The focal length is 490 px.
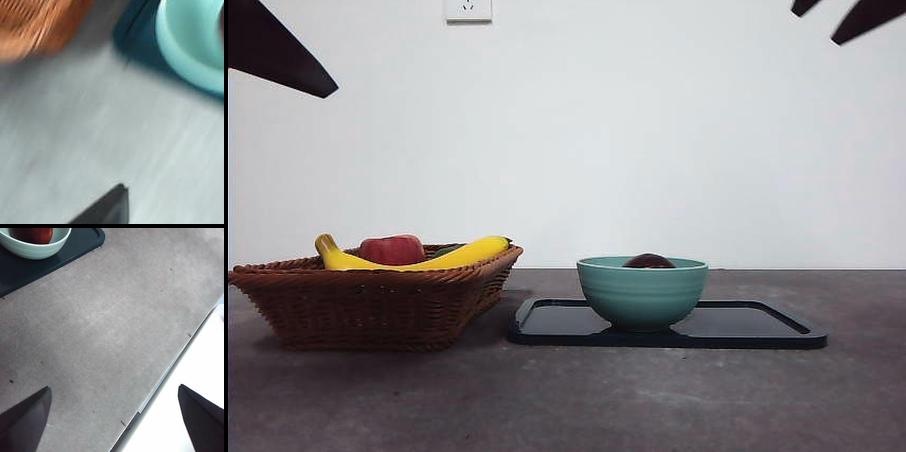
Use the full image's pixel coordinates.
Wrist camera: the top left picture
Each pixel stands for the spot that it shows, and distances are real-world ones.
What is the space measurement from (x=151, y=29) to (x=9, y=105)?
136mm

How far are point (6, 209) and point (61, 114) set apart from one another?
0.08m

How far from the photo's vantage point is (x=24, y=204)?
40.0 centimetres

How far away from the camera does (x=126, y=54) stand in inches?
16.08

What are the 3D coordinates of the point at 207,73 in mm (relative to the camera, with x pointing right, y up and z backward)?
(63, 25, -322)

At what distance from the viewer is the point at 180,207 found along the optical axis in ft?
1.14

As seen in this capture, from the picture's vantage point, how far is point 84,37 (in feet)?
1.43

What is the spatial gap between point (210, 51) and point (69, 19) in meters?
0.12

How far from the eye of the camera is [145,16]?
0.42 metres

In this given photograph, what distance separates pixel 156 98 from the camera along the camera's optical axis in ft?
1.27

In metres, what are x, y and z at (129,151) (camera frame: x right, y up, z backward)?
(0.013, -0.030, -0.381)

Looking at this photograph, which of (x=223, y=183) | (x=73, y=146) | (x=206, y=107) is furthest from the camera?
(x=73, y=146)

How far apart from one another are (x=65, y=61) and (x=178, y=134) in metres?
0.13

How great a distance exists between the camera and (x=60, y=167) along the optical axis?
399 mm

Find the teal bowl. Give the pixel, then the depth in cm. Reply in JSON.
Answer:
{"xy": [196, 14], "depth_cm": 36.7}

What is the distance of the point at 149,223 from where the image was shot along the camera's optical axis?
354 mm

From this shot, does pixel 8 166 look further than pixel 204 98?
Yes

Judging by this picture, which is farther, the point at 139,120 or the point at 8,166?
the point at 8,166
